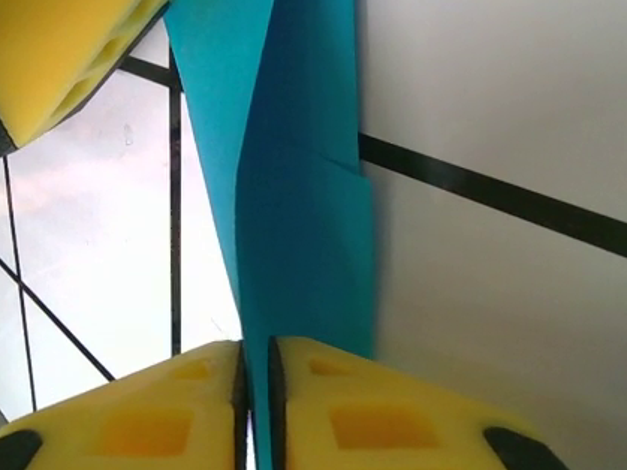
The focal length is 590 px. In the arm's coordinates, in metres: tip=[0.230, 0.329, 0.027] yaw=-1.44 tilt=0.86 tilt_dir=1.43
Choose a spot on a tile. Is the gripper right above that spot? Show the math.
Tile: at (508, 312)
Where the gripper would land: (312, 338)
Offset right in the image ≈ 0.030 m
Offset up in the image ≈ 0.016 m
Image right, in the arm's axes = (cos(yaw), sin(yaw)) = (cos(-1.44), sin(-1.44)) = (0.130, -0.991)
Image up, in the arm's axes = (-sin(yaw), cos(yaw)) = (0.991, 0.130)
Move = offset right * image right + offset up * image up = 0.030 * (0.130, -0.991) + 0.016 * (0.991, 0.130) = (0.020, -0.028) m
Goal = tip + move = (0.230, 0.329) + (0.020, -0.028) = (0.250, 0.301) m
Distance to move = sqrt(0.020^2 + (-0.028)^2) = 0.034 m
Lined up (within 0.02 m)? 0.034 >= 0.02, so no
